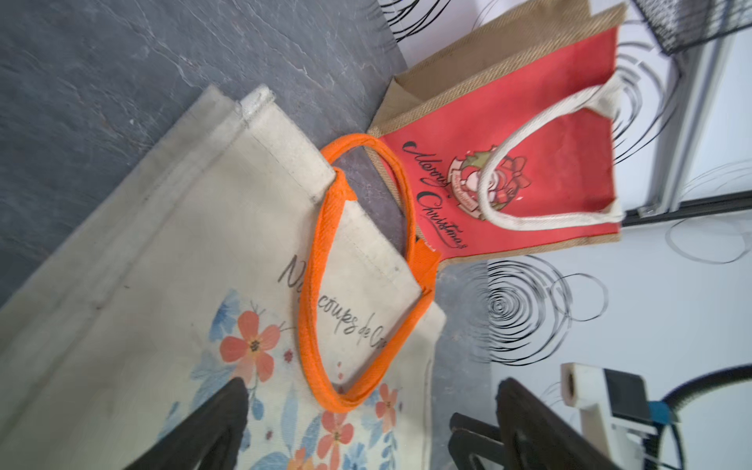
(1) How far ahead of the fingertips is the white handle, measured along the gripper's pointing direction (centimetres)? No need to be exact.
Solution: 19
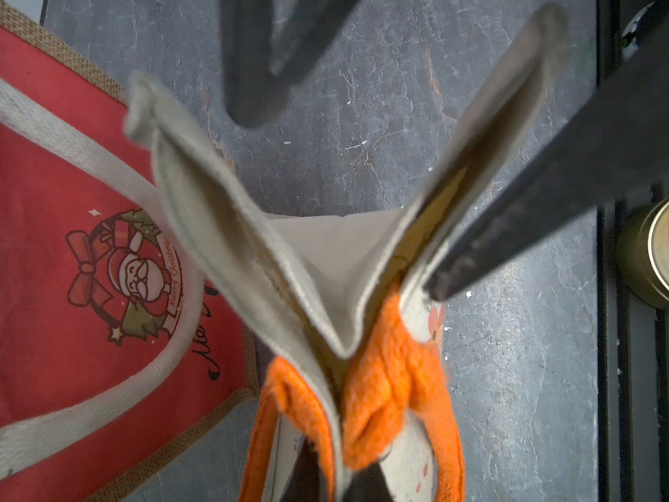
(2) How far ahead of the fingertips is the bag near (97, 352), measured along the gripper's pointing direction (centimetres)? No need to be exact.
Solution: 7
